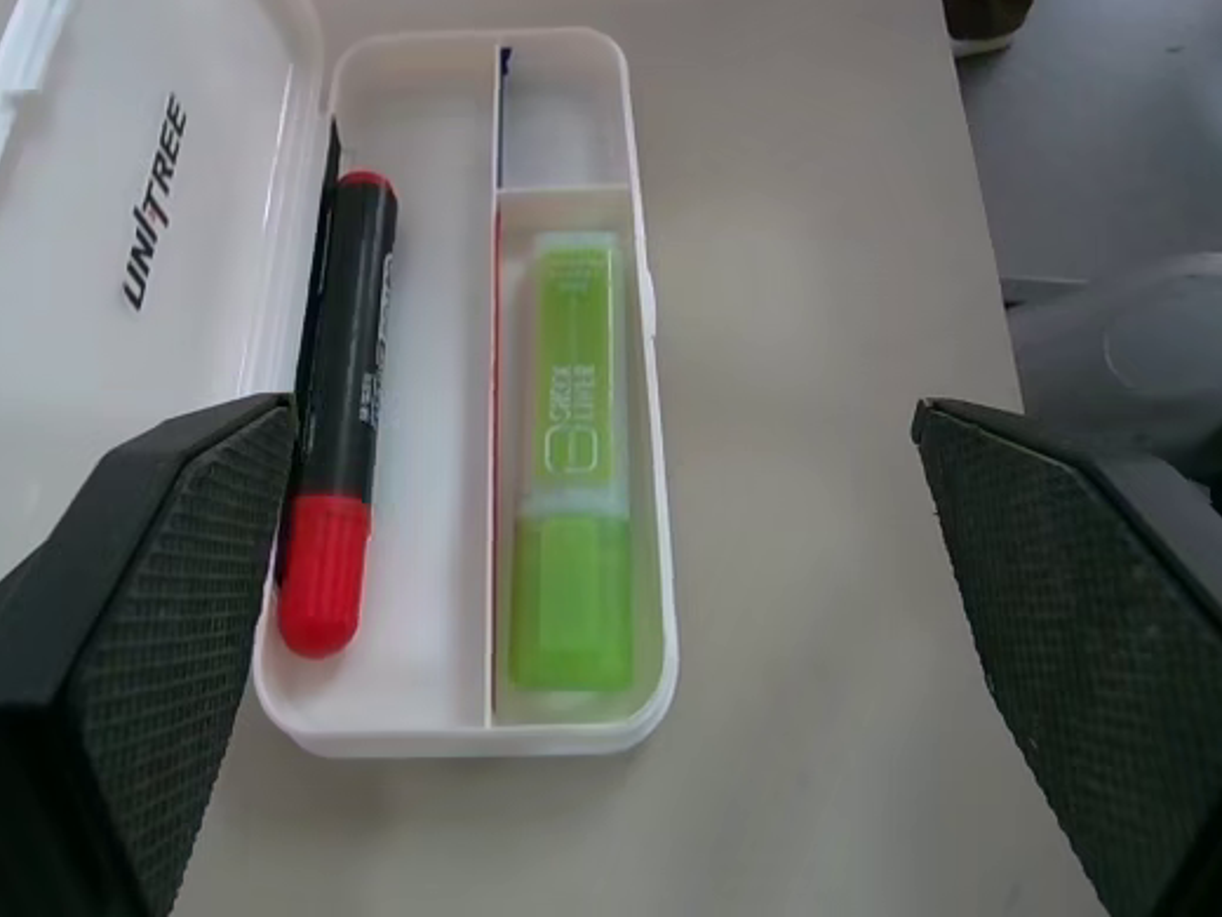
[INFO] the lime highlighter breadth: 24 mm
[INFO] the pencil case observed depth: 192 mm
